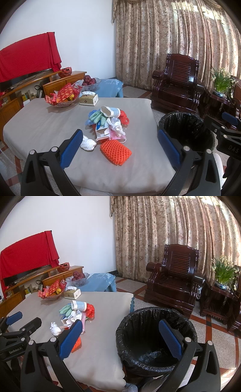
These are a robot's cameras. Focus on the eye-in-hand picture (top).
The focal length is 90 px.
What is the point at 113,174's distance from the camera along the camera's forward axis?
0.228 metres

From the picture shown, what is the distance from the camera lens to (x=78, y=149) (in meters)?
0.306

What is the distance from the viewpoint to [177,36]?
128.9 centimetres

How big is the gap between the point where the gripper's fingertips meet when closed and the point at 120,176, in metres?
0.216

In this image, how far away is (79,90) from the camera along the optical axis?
2.049ft

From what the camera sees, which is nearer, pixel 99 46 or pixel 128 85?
pixel 99 46

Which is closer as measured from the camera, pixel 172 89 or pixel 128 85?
pixel 172 89

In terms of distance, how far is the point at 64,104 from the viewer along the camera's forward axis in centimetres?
51.7

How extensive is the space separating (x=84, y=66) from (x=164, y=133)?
215.7 centimetres

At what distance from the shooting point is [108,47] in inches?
88.30

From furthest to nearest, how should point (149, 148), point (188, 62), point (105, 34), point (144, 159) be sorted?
1. point (105, 34)
2. point (188, 62)
3. point (149, 148)
4. point (144, 159)

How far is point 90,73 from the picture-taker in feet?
6.805

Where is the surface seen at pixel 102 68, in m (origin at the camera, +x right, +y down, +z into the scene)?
(-0.486, -0.923, 2.339)

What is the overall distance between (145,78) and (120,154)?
6.955 ft

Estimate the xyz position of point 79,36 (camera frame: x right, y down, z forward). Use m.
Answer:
(-0.878, -1.418, 1.451)

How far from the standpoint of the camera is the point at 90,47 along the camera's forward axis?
5.938ft

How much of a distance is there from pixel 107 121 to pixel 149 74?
1.987 meters

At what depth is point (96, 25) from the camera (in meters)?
1.626

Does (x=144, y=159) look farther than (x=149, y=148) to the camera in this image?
No

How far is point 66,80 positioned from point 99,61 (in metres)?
1.210

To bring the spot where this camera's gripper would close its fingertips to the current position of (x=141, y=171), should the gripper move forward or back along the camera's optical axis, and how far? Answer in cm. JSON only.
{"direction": "forward", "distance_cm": 10.2}

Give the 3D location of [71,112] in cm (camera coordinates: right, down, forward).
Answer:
(-31.6, 6.3, 53.5)

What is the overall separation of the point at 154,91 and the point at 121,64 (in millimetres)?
1503

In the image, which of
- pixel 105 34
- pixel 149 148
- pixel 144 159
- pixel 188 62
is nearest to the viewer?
pixel 144 159

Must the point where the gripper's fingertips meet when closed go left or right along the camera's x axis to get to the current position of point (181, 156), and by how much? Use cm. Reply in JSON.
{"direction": "right", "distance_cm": 5.2}

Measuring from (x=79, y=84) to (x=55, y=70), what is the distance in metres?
0.740

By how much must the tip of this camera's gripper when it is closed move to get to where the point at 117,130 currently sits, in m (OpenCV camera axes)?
(-0.011, 0.068, 0.201)
